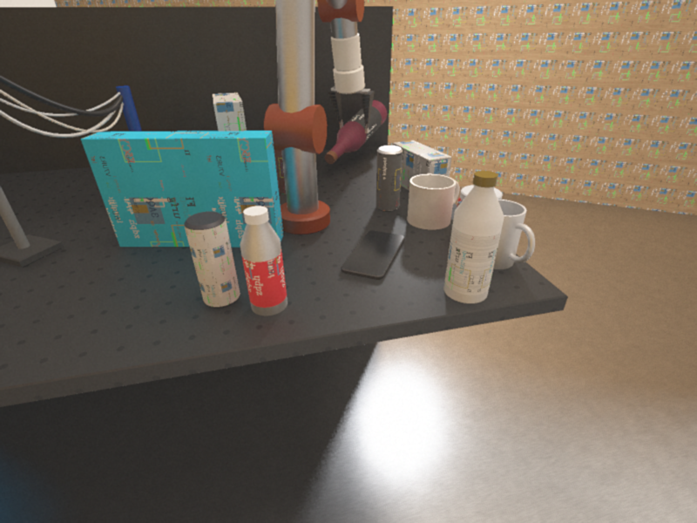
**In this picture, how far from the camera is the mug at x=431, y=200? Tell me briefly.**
In camera coordinates, the mug at x=431, y=200 has a depth of 74.5 cm.

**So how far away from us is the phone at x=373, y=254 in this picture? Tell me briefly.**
The range from the camera to the phone at x=373, y=254 is 67.5 cm.

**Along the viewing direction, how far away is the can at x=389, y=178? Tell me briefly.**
In camera coordinates, the can at x=389, y=178 has a depth of 81.1 cm.

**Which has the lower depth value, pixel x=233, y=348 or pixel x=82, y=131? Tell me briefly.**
Pixel x=233, y=348 and pixel x=82, y=131 differ in depth, and the closer of them is pixel x=233, y=348.

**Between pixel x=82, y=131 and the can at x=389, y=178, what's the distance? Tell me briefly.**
The distance of pixel x=82, y=131 from the can at x=389, y=178 is about 62.6 cm.

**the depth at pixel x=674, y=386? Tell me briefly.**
Along the camera's viewing axis, pixel x=674, y=386 is 153.0 cm out.

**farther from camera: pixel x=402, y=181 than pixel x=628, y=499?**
No

